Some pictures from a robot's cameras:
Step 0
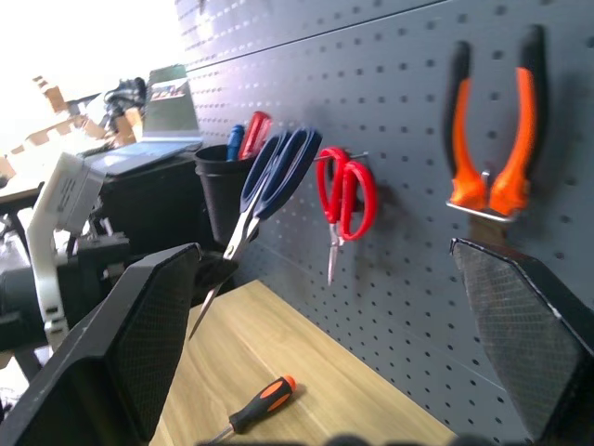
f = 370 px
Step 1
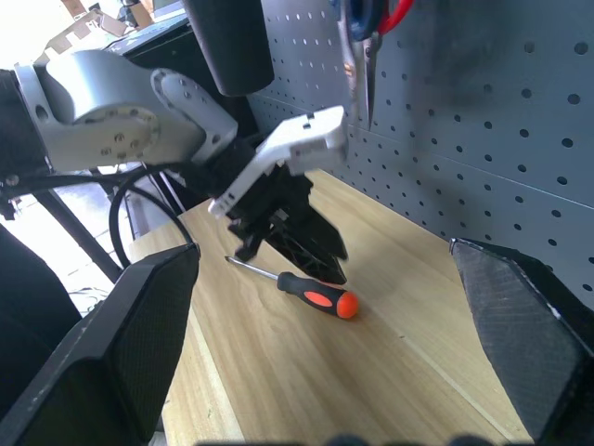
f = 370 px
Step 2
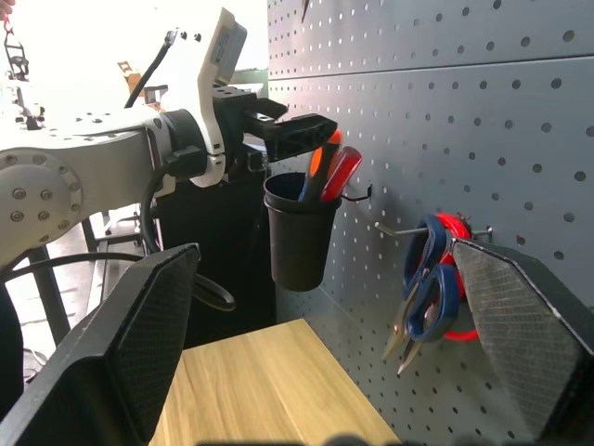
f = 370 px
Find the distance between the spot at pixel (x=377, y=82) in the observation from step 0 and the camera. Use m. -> 0.309 meters
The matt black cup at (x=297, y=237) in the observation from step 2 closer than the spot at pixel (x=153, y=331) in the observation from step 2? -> nope
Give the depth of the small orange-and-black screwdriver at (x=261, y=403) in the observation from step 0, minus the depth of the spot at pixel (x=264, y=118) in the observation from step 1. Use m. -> -0.261 meters
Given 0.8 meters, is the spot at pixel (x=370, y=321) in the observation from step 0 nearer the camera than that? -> yep
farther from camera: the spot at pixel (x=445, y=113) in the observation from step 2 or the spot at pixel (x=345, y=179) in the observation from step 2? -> the spot at pixel (x=345, y=179) in the observation from step 2
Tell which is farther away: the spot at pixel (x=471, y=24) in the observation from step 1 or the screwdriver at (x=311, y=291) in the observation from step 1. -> the screwdriver at (x=311, y=291) in the observation from step 1
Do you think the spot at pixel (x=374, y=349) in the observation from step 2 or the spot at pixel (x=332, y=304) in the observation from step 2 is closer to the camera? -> the spot at pixel (x=374, y=349) in the observation from step 2
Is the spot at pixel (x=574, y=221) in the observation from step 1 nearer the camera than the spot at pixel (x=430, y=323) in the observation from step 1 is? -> yep
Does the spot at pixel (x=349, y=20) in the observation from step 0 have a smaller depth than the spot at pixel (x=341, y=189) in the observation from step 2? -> yep
